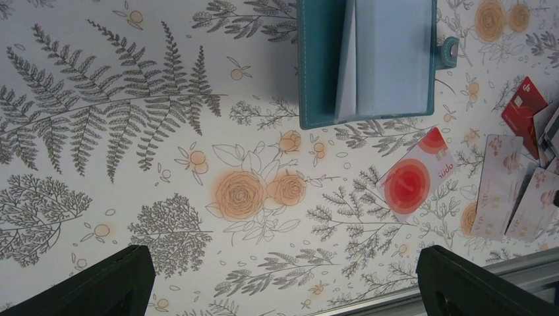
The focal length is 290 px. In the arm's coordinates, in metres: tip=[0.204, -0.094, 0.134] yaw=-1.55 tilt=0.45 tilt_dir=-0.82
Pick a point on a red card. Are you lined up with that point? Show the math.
Red card: pixel (527, 103)
Spot straight below the gripper: (228, 180)
Gap right in the picture ≈ 0.322 m
Gap up in the picture ≈ 0.057 m
Picture right, in the arm's axes = (cos(yaw), sin(yaw)) = (cos(-1.55), sin(-1.55)) = (0.021, -1.000)
Picture up, in the arm's axes = (-sin(yaw), cos(yaw)) = (1.000, 0.021)
Move = gap right · picture right + gap up · picture up = 0.322 · (0.021, -1.000) + 0.057 · (1.000, 0.021) = (0.064, -0.321) m
New position = tip + move = (0.204, -0.094) + (0.064, -0.321) = (0.268, -0.415) m
Length of the move = √(0.064² + (-0.321)²) = 0.327 m
Lined up (within 0.02 m)? 0.327 ≥ 0.02, so no
